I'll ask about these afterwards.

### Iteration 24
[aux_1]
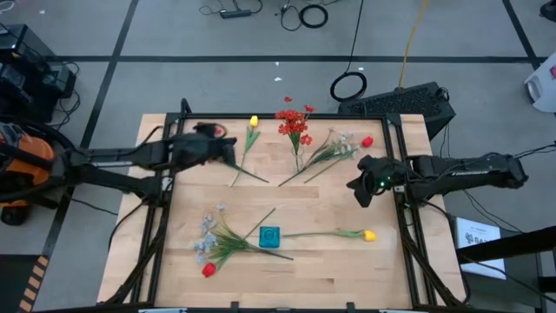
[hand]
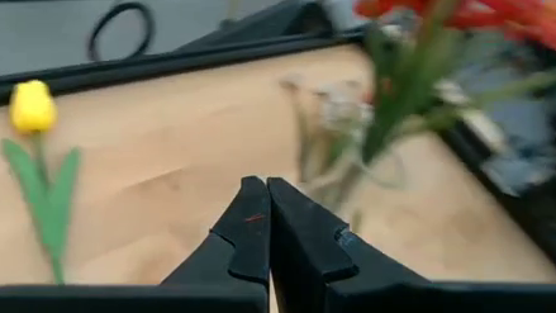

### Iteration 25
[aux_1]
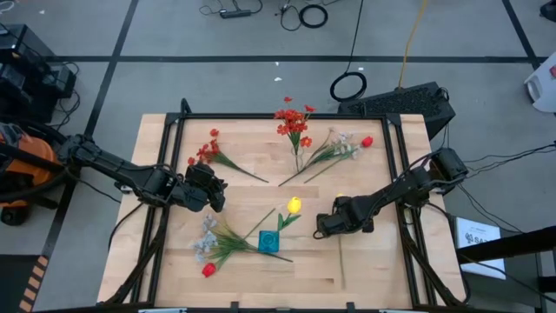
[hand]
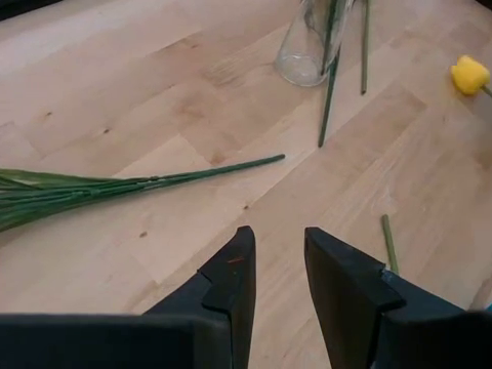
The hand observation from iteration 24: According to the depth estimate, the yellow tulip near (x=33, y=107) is 35 cm from the camera.
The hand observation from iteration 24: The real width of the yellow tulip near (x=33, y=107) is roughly 4 cm.
